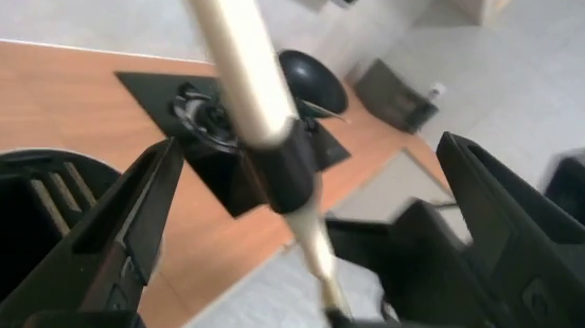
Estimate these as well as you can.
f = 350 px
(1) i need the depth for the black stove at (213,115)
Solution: 31.1 in
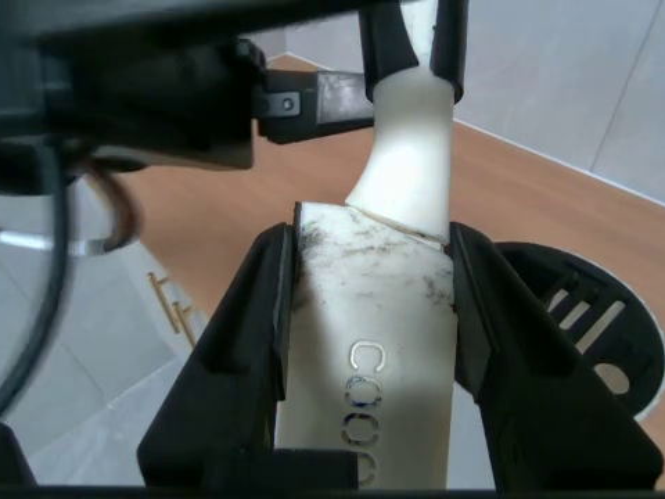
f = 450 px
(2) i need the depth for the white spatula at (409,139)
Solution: 4.7 in
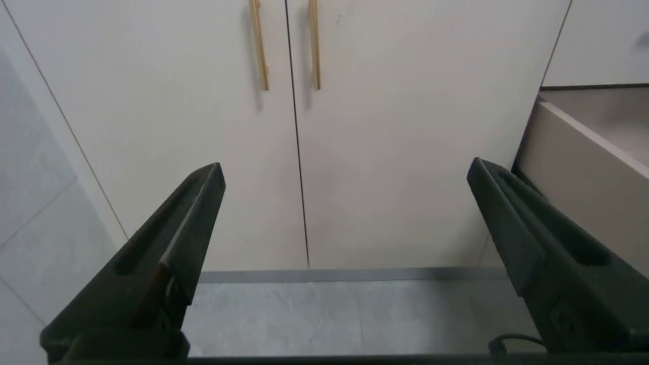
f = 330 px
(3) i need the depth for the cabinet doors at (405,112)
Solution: 22.7 in
